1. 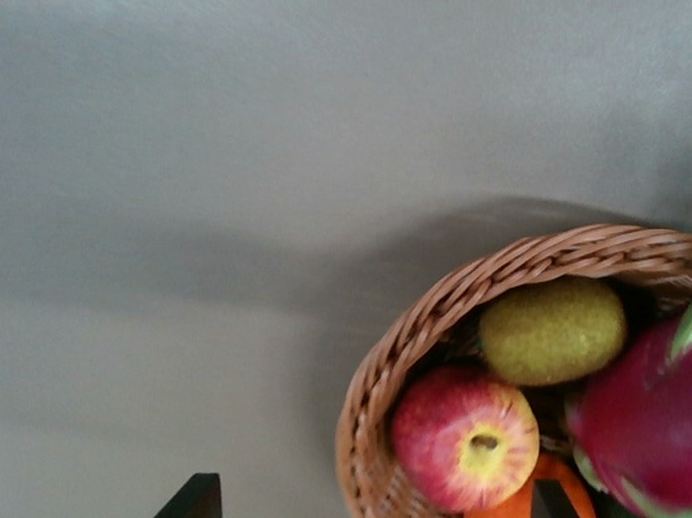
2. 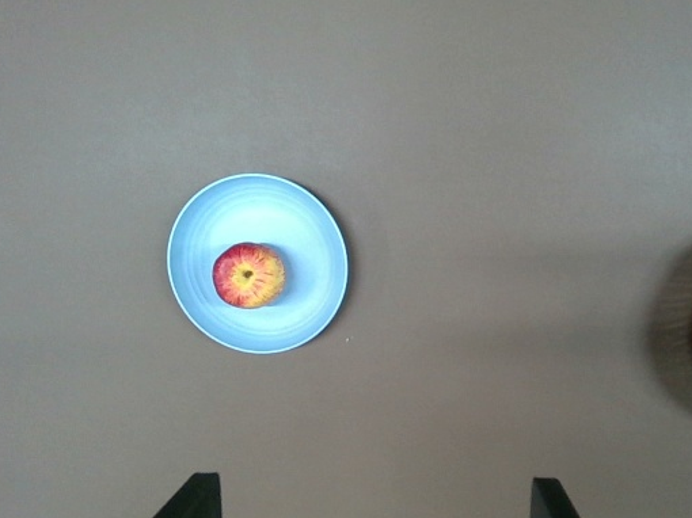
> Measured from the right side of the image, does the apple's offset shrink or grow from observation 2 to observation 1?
shrink
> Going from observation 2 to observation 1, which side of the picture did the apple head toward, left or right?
right
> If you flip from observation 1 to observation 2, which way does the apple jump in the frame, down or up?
up
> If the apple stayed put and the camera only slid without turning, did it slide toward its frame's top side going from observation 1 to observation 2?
no
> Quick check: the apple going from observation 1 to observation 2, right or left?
left
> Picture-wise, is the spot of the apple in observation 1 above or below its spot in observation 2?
below
